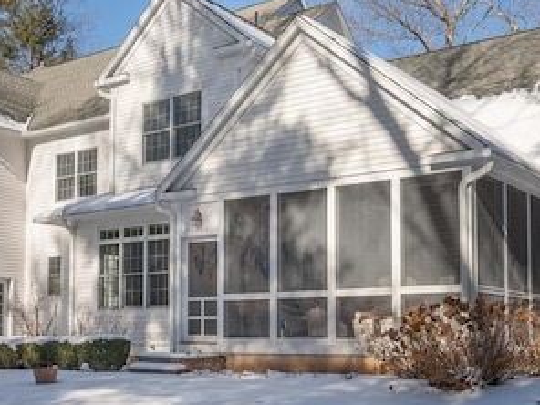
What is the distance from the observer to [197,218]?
15357 mm

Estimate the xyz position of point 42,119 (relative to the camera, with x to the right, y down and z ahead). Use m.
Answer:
(-5.86, -2.14, 22.84)

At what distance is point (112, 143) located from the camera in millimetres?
20622

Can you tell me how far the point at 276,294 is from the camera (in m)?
14.1

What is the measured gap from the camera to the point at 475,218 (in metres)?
12.4

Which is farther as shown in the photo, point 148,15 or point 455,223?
point 148,15

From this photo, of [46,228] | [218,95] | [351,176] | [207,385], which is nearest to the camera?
[207,385]

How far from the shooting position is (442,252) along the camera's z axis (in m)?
12.5

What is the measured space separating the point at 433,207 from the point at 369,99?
200 cm

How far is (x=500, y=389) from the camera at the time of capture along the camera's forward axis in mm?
9788

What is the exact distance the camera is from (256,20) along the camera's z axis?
21665mm

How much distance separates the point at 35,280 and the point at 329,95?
11139 mm

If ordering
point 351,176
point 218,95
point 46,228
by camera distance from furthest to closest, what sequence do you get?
point 46,228 > point 218,95 > point 351,176

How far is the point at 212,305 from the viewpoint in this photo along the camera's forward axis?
15.3 metres

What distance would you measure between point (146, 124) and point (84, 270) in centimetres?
365

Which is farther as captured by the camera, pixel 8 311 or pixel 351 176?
pixel 8 311

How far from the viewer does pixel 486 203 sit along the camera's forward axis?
12.8 meters

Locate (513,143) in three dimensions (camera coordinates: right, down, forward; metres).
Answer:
(4.26, -1.04, 15.62)

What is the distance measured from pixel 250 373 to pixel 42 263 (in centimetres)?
987

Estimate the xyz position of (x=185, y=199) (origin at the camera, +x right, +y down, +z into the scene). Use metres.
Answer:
(-1.49, -0.05, 15.57)

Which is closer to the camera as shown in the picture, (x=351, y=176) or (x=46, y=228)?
(x=351, y=176)

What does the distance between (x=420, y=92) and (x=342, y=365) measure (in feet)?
13.9

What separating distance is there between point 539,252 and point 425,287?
287cm
